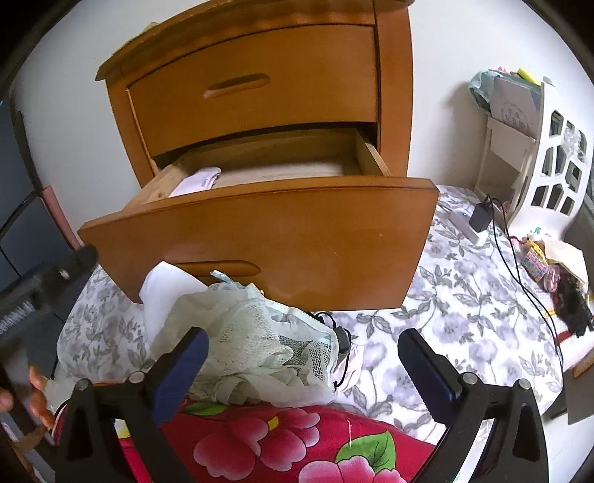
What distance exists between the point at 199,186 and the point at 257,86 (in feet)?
0.639

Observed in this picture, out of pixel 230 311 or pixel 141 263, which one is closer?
pixel 230 311

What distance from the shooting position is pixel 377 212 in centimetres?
15.1

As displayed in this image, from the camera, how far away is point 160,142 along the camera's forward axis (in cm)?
29.1

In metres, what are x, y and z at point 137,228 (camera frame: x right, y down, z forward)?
(-0.155, -0.031, 0.173)

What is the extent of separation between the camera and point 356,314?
1.215 feet

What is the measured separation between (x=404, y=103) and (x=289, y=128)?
0.231 m

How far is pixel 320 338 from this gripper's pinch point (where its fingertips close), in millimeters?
104

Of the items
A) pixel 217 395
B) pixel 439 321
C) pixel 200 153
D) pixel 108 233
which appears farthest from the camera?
pixel 200 153

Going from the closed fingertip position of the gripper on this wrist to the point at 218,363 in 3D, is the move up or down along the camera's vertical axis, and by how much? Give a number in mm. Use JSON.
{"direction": "down", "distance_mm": 39}

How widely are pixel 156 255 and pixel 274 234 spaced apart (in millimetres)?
129

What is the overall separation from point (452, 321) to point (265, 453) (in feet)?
1.219

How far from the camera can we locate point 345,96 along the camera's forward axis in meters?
0.241

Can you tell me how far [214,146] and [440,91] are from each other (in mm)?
654

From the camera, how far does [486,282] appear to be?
36.7cm

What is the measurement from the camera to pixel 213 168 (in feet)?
1.280

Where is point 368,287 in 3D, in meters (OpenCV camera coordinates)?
(0.064, 0.024, 0.210)

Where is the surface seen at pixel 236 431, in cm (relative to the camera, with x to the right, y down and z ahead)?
(-4.1, 10.6, 11.0)

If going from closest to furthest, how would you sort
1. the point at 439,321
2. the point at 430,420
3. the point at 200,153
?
the point at 430,420 < the point at 439,321 < the point at 200,153

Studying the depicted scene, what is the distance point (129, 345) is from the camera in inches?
14.02

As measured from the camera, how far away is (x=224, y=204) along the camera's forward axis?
0.154 meters

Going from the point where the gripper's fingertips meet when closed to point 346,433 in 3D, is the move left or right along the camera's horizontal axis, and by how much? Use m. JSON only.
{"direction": "right", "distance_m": 0.028}

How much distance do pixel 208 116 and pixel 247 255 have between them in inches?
9.50

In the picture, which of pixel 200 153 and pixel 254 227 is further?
pixel 200 153

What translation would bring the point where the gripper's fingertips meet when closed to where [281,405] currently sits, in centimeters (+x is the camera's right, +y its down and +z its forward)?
(-1.6, 7.1, 1.7)

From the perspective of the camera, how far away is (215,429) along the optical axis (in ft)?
0.360
